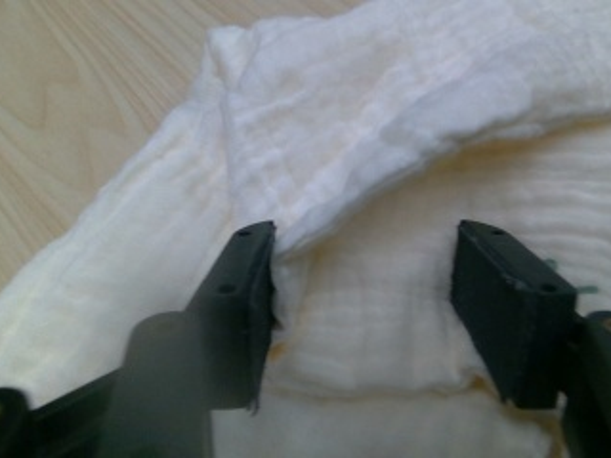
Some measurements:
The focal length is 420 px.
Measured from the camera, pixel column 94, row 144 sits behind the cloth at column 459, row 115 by 6.7 cm.
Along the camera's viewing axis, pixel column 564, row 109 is 9.2 cm out.
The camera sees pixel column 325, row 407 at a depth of 8.6 cm.
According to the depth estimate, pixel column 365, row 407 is 8.5 cm from the camera.
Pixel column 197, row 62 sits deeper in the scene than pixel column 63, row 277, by 6.4 cm.
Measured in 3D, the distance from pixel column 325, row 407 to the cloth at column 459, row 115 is 6.9 cm.
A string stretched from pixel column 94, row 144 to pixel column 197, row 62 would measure 4.9 cm.
